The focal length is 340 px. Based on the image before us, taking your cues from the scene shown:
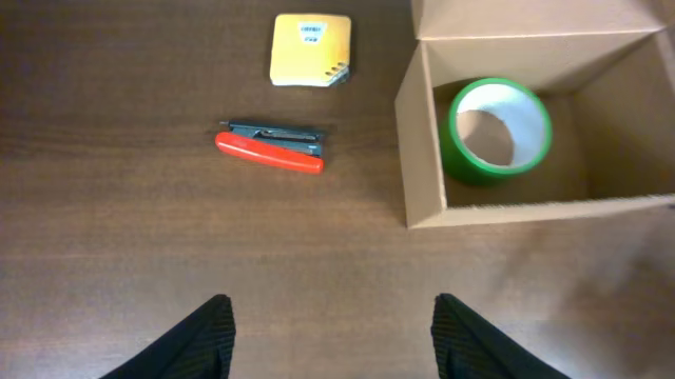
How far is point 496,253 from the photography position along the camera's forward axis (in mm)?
323

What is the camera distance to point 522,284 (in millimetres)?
317

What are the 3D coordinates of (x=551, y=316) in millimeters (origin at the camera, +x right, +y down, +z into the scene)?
(196, 116, 312)

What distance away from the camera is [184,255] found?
316mm

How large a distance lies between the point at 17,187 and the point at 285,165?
0.260m

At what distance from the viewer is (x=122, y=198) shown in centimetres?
32.7

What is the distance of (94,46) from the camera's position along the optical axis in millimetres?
360

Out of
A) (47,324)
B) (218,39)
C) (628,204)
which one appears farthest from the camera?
(218,39)

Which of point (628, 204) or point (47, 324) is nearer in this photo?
point (628, 204)

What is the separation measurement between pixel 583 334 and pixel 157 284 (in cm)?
39.1

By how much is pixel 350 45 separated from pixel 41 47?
327mm

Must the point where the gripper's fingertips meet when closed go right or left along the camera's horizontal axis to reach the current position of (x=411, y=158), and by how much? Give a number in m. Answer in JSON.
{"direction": "right", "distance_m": 0.064}

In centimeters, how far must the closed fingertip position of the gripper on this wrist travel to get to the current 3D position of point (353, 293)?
22.6

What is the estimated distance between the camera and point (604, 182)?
1.005 feet

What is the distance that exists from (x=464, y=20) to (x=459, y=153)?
10.5cm

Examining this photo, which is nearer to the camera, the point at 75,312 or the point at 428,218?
the point at 428,218

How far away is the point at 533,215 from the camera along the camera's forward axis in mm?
272

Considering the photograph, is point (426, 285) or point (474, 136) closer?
point (426, 285)

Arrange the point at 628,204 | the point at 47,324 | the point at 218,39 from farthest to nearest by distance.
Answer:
the point at 218,39 > the point at 47,324 > the point at 628,204

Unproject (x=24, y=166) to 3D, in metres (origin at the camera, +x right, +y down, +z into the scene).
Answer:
(-0.306, -0.023, 0.331)

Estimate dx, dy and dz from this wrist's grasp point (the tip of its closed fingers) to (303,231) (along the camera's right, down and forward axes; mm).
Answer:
(-32, 5, 228)

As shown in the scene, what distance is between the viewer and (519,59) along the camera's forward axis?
0.944 feet

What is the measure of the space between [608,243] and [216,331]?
38.0cm

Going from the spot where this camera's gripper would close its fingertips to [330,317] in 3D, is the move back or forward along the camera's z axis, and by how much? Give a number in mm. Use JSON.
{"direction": "forward", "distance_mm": 213}

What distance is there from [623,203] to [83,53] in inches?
20.07

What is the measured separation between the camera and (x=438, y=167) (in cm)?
23.0

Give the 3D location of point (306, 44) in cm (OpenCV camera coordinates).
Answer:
(-3.3, -14.9, 34.9)
